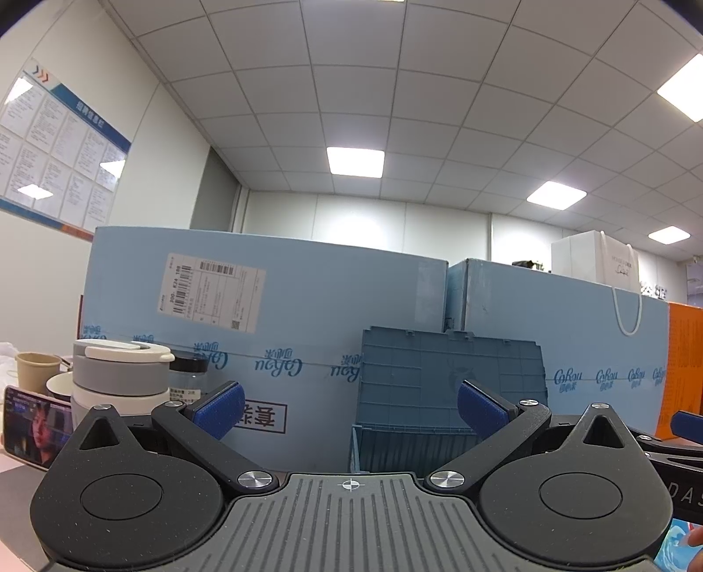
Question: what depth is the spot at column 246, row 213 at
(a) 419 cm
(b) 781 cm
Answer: a

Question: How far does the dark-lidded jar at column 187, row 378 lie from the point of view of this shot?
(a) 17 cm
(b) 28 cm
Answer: b

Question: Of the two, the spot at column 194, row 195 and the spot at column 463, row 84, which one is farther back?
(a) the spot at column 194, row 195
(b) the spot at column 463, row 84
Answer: a

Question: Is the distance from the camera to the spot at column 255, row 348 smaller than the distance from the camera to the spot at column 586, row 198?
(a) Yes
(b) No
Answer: a

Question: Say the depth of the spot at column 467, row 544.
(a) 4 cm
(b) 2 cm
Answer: a

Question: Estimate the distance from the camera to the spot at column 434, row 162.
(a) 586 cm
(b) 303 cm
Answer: b

